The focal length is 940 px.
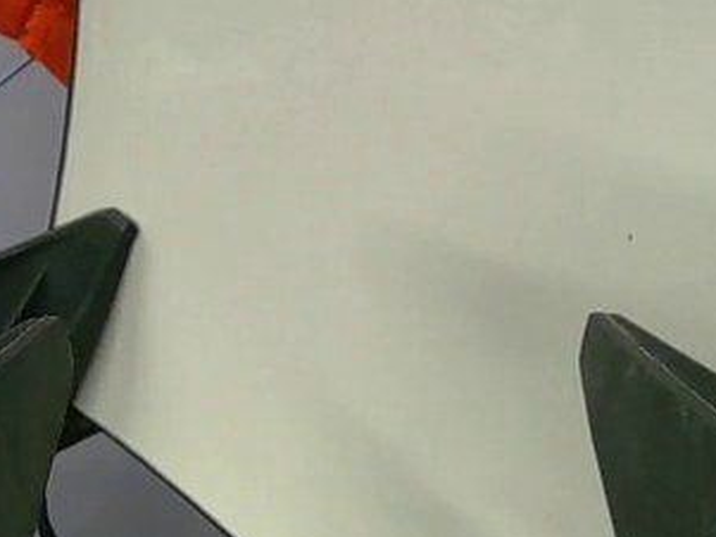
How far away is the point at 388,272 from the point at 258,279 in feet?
0.156

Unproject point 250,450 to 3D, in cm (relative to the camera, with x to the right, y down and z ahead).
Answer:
(-3.0, 5.1, 26.9)

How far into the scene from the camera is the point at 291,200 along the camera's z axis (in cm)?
23.2

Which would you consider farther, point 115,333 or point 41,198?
point 41,198

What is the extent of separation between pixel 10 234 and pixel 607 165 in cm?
62.2

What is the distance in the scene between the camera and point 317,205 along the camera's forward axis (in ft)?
0.739

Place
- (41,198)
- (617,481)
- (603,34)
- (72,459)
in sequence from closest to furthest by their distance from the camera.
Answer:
(617,481)
(603,34)
(41,198)
(72,459)

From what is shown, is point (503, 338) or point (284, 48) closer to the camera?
point (503, 338)

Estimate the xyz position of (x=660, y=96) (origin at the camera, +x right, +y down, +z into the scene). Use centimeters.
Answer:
(5.3, -3.0, 16.1)

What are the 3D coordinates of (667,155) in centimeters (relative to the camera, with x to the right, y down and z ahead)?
(5.4, -2.0, 16.3)

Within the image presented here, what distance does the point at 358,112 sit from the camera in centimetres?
20.9

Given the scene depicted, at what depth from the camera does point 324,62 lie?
0.695ft

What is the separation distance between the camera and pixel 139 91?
26.1 cm

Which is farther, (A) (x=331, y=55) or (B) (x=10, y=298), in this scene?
(B) (x=10, y=298)

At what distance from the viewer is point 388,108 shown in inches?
7.97

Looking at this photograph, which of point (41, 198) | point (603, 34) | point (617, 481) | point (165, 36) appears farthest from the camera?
point (41, 198)

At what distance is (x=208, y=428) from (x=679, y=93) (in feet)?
0.578

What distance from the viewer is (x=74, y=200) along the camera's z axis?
0.999ft

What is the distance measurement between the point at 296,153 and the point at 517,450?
86mm

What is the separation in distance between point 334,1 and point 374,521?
0.128 m

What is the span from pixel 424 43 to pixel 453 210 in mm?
35

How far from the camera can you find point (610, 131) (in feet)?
0.556

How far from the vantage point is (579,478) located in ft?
0.637
